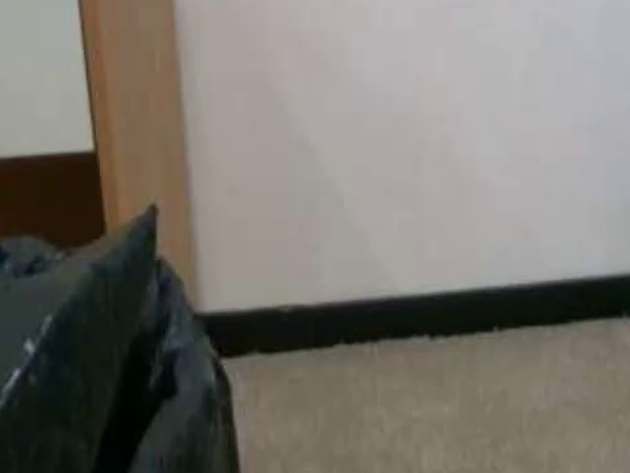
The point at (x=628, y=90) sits 80.8 cm from the camera.
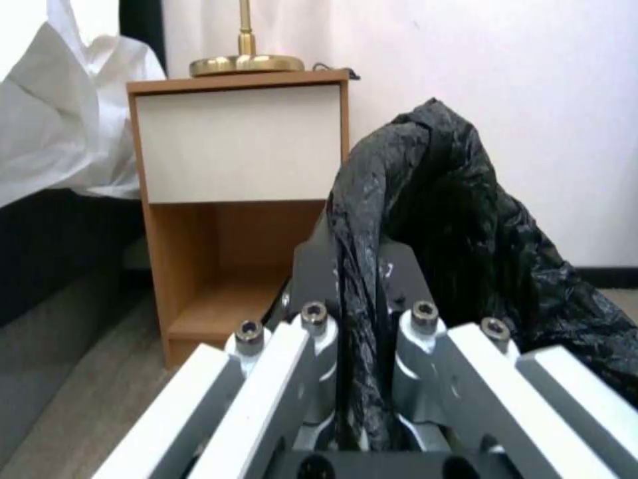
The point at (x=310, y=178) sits 56.7 cm from the camera.
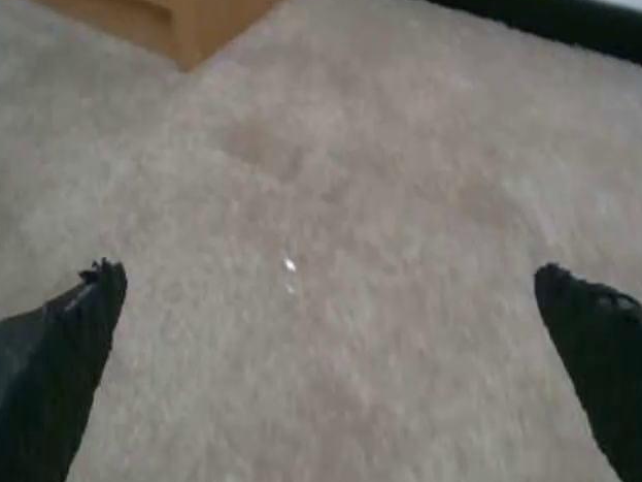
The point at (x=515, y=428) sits 33.5 cm from the camera.
